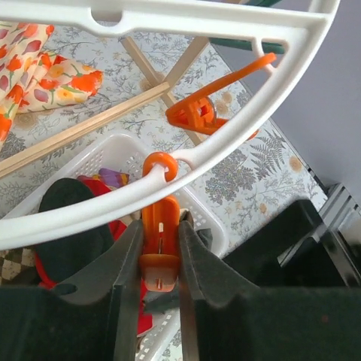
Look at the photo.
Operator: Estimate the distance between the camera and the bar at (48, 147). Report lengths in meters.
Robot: ~0.529 m
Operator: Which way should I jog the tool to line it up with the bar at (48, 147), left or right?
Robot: Left
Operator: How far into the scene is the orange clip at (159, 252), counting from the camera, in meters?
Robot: ~0.124 m
